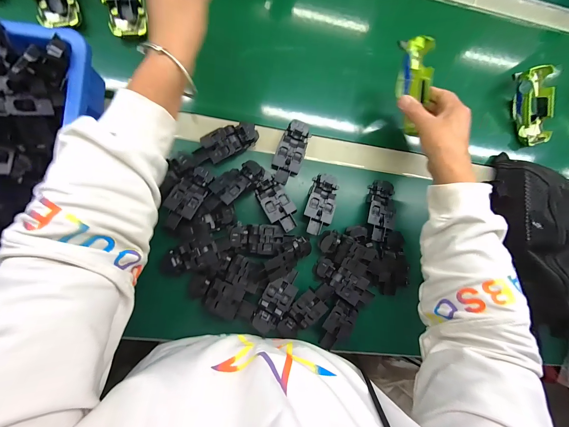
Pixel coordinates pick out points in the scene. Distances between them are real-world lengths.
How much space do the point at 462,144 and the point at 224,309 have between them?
0.387 meters

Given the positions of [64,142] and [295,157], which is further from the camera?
[295,157]

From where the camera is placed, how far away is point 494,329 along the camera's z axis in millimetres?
254

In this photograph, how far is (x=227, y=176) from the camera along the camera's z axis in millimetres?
356

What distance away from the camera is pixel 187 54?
0.838 ft

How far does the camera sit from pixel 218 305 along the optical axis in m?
0.344

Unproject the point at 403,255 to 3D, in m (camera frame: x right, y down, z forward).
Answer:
(0.190, 0.067, 0.384)

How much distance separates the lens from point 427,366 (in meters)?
0.287

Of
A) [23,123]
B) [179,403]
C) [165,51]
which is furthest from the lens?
[23,123]

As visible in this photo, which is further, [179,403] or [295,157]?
[295,157]

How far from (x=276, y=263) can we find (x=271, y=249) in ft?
0.091

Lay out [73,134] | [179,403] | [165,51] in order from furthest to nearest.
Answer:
[165,51]
[73,134]
[179,403]

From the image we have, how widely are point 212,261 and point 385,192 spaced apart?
0.291 meters

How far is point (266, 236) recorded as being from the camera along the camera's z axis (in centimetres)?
35.7

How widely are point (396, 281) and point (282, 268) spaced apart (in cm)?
18.7

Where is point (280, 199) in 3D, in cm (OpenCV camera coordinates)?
(-0.5, -2.1, 36.3)

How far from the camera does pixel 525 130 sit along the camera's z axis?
17.91 inches

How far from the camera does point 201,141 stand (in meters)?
0.362

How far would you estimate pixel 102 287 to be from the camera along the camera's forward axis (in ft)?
0.678

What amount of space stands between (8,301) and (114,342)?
0.096 m

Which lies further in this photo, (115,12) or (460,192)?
(115,12)

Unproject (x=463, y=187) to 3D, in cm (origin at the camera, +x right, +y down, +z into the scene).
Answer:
(22.0, -3.2, 29.7)

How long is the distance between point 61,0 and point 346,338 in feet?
2.126
